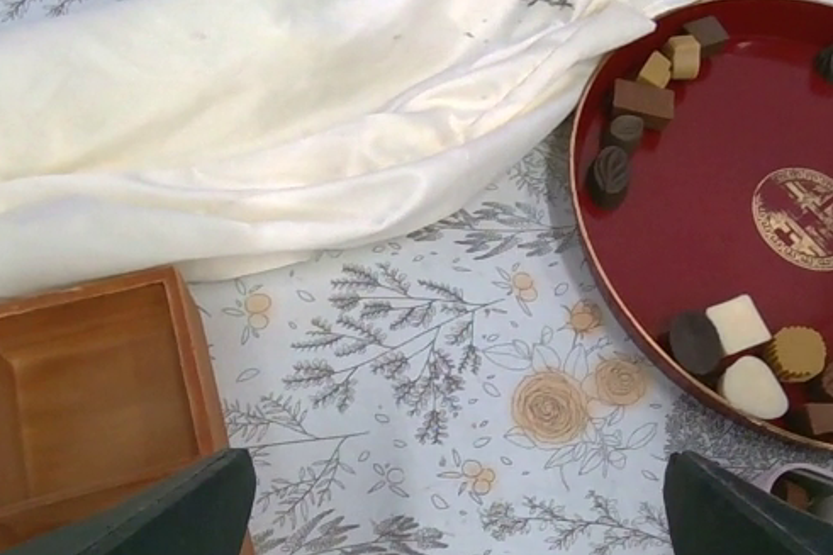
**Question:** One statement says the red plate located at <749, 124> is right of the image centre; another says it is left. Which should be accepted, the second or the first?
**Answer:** the first

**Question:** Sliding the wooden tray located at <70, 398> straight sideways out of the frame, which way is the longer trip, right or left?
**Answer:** right

